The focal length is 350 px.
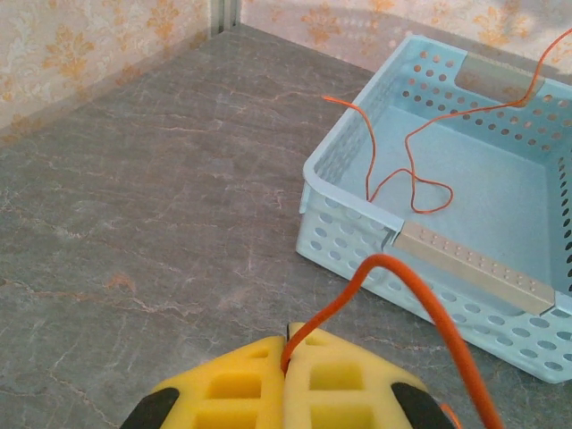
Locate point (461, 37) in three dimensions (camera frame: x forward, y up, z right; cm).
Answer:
(42.5, 21.6, 22.0)

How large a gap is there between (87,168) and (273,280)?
186 mm

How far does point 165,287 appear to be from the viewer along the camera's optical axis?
236 millimetres

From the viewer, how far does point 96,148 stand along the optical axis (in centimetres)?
31.3

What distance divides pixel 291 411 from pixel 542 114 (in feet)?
1.422

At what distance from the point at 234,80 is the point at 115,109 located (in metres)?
0.142

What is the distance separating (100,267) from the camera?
23.8 cm

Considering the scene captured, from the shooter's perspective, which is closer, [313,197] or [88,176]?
[313,197]

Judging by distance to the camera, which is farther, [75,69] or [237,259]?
[75,69]

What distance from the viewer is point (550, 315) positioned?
18.3 cm

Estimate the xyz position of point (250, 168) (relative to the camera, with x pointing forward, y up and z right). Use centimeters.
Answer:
(32.4, 4.3, -2.8)

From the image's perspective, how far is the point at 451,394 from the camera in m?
0.216

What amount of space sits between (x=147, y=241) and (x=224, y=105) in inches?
7.65

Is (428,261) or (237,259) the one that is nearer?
(428,261)

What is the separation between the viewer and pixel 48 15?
317 mm

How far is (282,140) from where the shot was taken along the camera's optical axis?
0.359 metres

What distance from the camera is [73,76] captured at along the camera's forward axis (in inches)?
14.36
